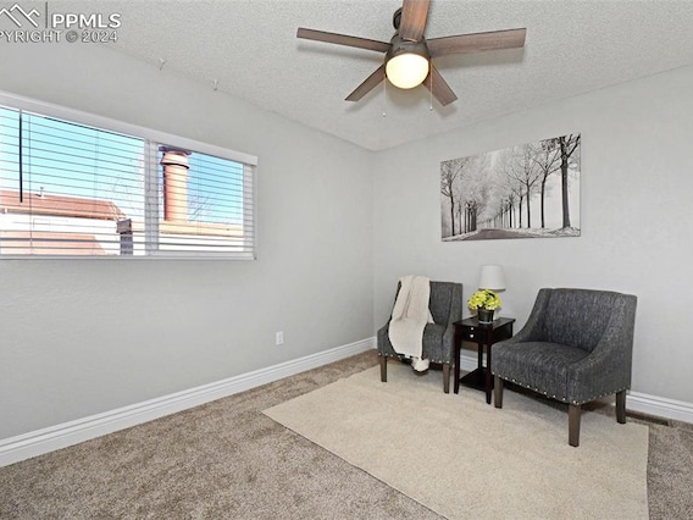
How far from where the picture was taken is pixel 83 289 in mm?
2229

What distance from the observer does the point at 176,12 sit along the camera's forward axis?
198 cm

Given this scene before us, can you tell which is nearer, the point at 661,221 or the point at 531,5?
the point at 531,5

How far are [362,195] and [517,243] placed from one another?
6.13 ft

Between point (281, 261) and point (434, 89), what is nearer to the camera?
point (434, 89)

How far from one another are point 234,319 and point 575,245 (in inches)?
116

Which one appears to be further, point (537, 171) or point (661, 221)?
point (537, 171)

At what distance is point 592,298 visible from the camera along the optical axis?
8.24 feet

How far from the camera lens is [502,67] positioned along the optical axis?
7.98 feet

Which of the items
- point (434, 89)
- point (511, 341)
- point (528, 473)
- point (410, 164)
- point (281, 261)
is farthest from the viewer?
point (410, 164)

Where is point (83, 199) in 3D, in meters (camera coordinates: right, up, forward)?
(-1.65, 0.38, 2.23)

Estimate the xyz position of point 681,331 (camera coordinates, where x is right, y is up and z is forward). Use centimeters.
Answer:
(240, -51, 236)

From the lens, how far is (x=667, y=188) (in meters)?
2.40

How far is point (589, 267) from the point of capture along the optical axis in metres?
2.74

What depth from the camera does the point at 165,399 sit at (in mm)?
2568

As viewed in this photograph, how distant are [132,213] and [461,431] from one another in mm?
2681

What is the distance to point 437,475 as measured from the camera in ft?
5.93

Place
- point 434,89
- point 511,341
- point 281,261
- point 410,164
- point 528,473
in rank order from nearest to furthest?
point 528,473 < point 434,89 < point 511,341 < point 281,261 < point 410,164

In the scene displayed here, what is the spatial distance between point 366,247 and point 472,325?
5.85 feet

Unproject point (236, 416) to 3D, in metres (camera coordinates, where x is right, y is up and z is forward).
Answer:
(-0.80, -1.14, 2.53)

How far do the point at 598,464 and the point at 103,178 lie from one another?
344 centimetres

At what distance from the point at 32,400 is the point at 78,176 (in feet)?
4.45

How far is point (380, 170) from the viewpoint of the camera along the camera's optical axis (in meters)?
4.28
